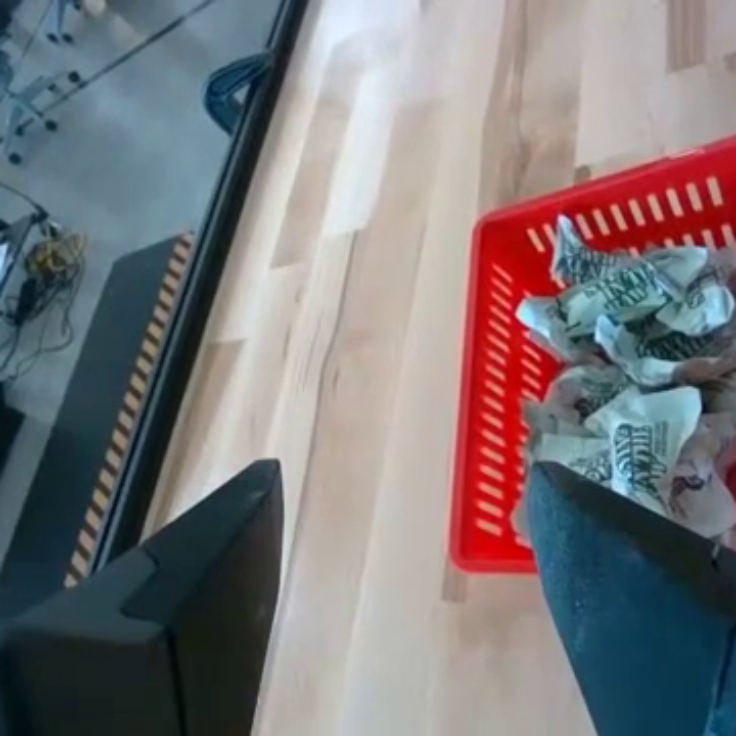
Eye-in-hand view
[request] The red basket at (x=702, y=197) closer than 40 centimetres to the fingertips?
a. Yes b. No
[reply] a
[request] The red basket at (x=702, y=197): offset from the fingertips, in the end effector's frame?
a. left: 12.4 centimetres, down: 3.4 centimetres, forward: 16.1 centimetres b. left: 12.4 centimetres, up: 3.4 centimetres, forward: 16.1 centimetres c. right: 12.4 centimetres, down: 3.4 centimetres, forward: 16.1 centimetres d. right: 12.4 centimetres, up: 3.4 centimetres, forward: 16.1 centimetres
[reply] d
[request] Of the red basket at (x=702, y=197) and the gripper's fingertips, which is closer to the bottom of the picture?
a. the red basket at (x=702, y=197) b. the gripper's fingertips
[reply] b
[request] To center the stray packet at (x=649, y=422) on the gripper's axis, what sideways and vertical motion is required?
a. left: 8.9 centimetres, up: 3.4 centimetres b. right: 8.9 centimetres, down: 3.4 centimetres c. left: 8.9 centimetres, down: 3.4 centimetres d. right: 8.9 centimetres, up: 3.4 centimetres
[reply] b
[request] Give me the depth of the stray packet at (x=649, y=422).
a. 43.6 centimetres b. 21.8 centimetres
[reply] b
